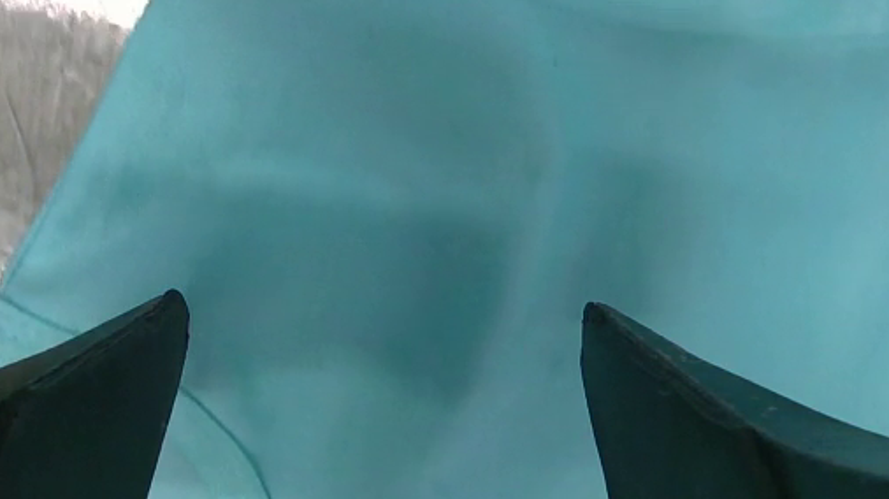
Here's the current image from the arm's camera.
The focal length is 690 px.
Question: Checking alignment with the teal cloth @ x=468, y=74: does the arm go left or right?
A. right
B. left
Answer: A

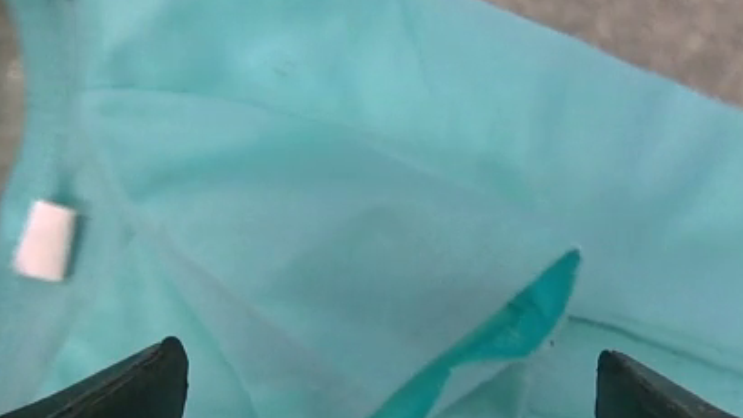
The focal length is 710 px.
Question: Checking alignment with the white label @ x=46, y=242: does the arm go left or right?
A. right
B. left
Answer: B

